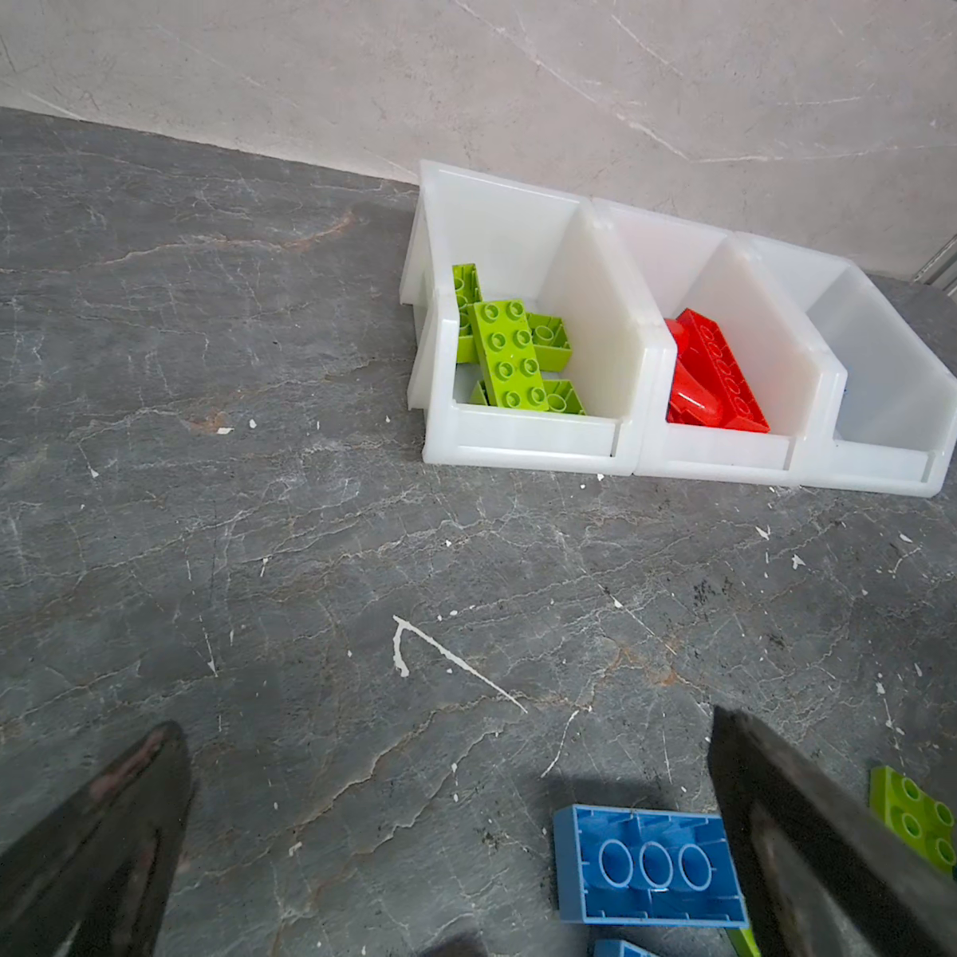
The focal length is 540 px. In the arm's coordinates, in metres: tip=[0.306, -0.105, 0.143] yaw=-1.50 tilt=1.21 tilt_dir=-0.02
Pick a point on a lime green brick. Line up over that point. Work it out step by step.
Lime green brick: at (907, 809)
Going straight down, the gripper lands at: (363, 866)
Offset right in the picture ≈ 0.245 m
Offset up in the picture ≈ 0.024 m
Picture right, in the arm's axes = (cos(yaw), sin(yaw)) = (cos(-1.50), sin(-1.50)) = (0.071, -0.997)
Picture up, in the arm's axes = (-sin(yaw), cos(yaw)) = (0.997, 0.071)
Move = offset right × picture right + offset up × picture up = 0.245 × (0.071, -0.997) + 0.024 × (0.997, 0.071) = (0.041, -0.243) m
Goal = tip + move = (0.306, -0.105) + (0.041, -0.243) = (0.347, -0.348) m
Distance to move = √(0.041² + (-0.243)²) = 0.246 m
Lined up before the move (within 0.02 m)? 0.246 ≥ 0.02, so no
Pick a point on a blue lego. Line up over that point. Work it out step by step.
Blue lego: at (642, 865)
Going straight down, the gripper lands at: (363, 866)
Offset right in the picture ≈ 0.097 m
Offset up in the picture ≈ 0.000 m
Picture right, in the arm's axes = (cos(yaw), sin(yaw)) = (cos(-1.50), sin(-1.50)) = (0.071, -0.997)
Picture up, in the arm's axes = (-sin(yaw), cos(yaw)) = (0.997, 0.071)
Move = offset right × picture right + offset up × picture up = 0.097 × (0.071, -0.997) + 0.000 × (0.997, 0.071) = (0.007, -0.097) m
Goal = tip + move = (0.306, -0.105) + (0.007, -0.097) = (0.313, -0.202) m
Distance to move = √(0.007² + (-0.097)²) = 0.097 m
Lined up before the move (within 0.02 m)? 0.097 ≥ 0.02, so no
